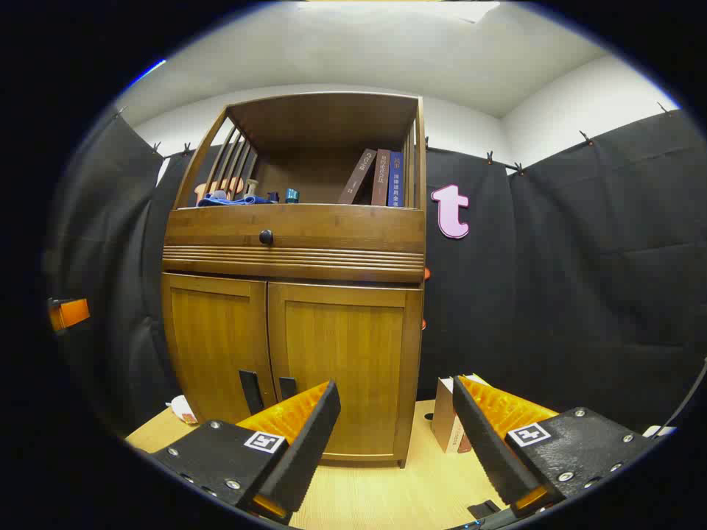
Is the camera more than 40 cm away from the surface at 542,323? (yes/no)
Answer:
yes
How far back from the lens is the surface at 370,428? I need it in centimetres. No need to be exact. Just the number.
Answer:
40
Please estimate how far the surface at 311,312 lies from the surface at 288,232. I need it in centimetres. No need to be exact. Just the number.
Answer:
18
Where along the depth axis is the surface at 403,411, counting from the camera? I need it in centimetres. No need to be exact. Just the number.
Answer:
40
